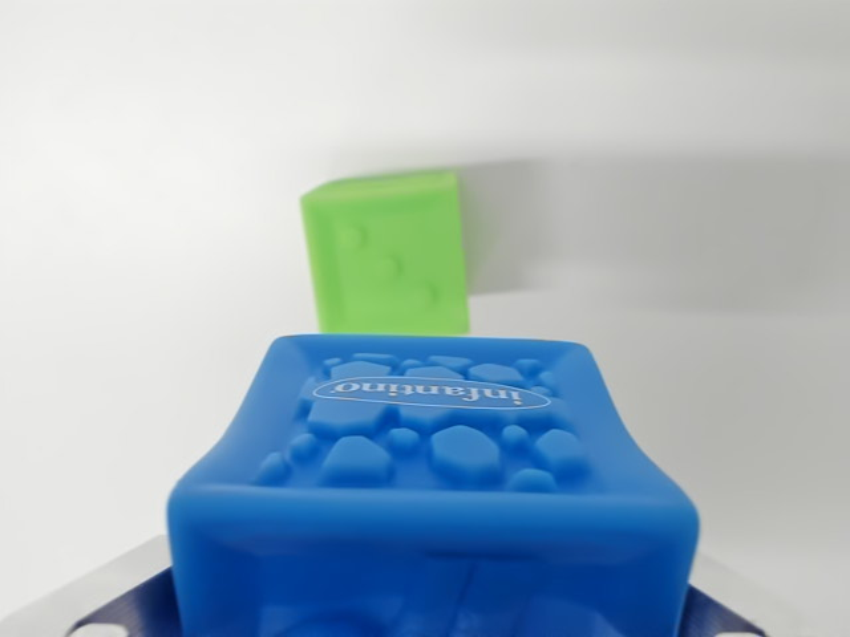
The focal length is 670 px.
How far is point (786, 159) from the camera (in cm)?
27.5
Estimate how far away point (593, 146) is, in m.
0.274
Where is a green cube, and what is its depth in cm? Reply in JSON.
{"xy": [385, 246], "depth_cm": 23.5}
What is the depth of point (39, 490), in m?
0.320
